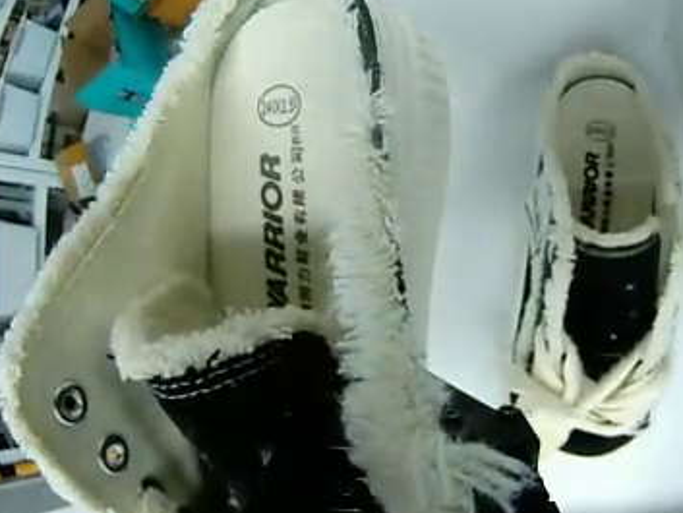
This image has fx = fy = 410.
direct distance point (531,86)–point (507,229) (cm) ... 10
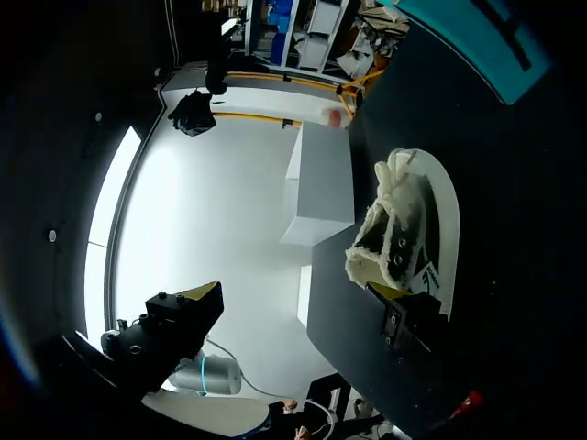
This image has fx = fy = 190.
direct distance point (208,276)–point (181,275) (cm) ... 27
